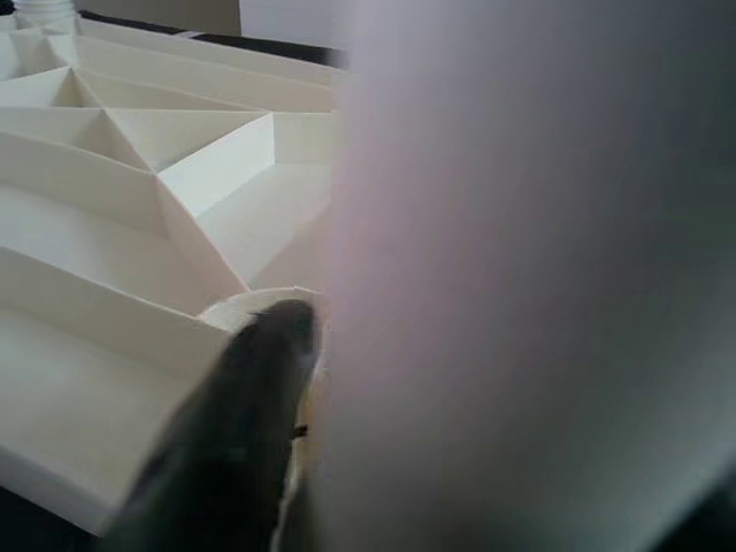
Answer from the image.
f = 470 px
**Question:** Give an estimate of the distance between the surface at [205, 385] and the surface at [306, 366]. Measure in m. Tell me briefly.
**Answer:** As the crow flies, the surface at [205, 385] to the surface at [306, 366] is 0.016 m.

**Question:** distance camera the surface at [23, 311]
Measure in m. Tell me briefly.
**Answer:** The camera sees the surface at [23, 311] at a depth of 0.128 m.

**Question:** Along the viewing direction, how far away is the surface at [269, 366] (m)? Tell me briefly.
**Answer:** In camera coordinates, the surface at [269, 366] has a depth of 0.076 m.

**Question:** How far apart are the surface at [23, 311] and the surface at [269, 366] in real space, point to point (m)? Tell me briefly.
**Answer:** From the surface at [23, 311] to the surface at [269, 366] it is 0.095 m.

